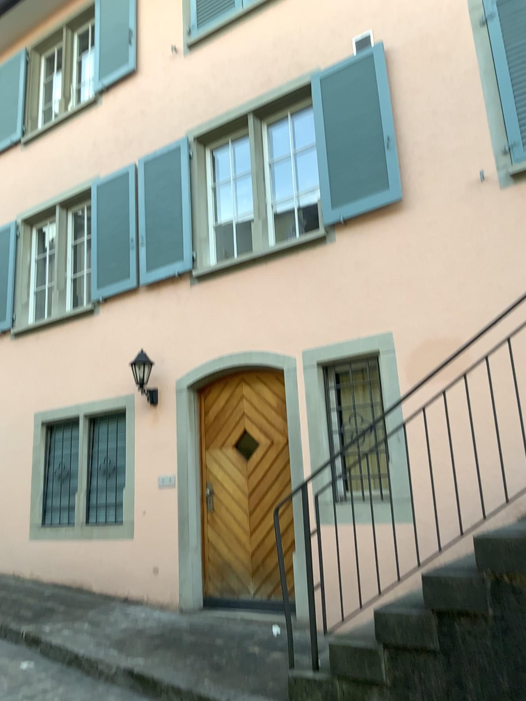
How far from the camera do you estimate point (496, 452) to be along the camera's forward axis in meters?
3.93

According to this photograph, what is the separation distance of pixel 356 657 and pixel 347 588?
1272 millimetres

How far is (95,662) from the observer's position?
3949 millimetres

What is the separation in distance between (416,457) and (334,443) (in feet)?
2.42

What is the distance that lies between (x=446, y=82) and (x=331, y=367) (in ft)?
7.89

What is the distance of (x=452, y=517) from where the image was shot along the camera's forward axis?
4035 millimetres

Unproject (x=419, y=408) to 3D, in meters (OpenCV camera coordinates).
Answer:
(1.14, 0.44, 4.30)

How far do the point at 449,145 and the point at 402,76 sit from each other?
74 centimetres

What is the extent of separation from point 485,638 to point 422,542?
138 centimetres

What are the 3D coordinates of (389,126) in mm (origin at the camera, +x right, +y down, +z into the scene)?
(1013, -1806, 4762)

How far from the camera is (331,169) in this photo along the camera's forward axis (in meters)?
4.90

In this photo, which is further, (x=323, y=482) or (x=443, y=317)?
(x=323, y=482)

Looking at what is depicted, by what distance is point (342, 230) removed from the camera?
16.1 feet

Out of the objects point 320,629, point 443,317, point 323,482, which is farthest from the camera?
point 323,482

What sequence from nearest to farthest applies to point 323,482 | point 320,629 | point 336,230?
point 320,629 → point 323,482 → point 336,230

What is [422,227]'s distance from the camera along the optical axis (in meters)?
4.52

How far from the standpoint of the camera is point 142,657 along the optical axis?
3957 mm

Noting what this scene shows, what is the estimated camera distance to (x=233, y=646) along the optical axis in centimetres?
410

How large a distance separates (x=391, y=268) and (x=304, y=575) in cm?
242

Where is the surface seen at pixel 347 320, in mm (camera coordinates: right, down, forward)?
(678, -228, 4750)

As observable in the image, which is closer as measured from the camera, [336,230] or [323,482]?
[323,482]

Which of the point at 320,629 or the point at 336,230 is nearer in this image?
the point at 320,629

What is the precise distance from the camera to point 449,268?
435 centimetres
